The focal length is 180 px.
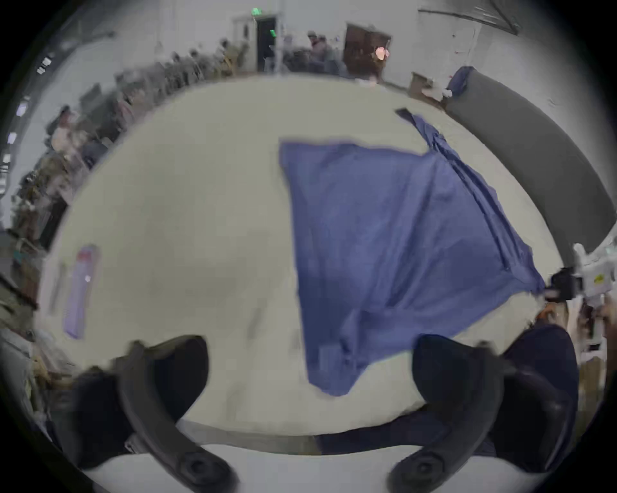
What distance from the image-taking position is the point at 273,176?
27.0 cm

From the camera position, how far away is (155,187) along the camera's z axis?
9.83 inches

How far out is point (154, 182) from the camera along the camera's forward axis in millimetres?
258
